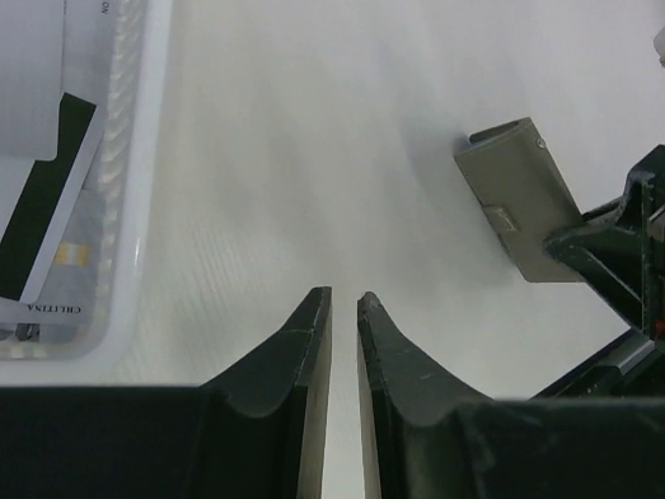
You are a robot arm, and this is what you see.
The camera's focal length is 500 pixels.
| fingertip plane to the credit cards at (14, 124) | 7.7 centimeters |
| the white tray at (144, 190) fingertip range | 11.2 centimeters |
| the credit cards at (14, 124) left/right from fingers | left: 12.9 centimeters |
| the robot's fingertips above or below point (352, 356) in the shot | above |
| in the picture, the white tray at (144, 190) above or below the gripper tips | above |
